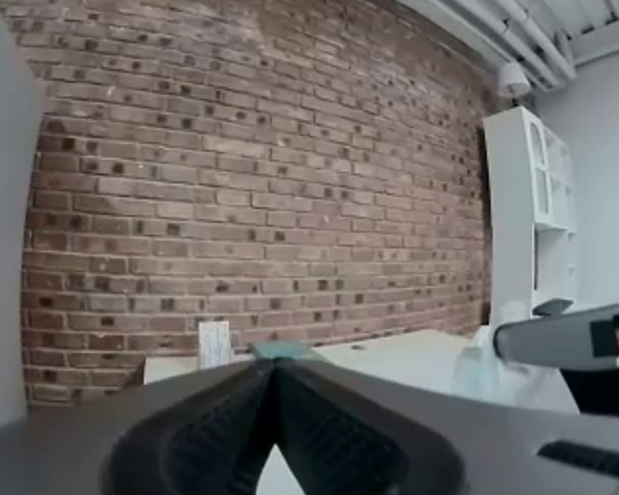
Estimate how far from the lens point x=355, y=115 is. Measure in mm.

1185 millimetres.

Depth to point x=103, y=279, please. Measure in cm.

73.3 centimetres.

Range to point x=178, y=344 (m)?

0.845 metres.

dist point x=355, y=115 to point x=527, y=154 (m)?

1.018 metres.

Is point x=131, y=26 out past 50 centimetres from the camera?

Yes.

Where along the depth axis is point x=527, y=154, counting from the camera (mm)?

1411 millimetres.

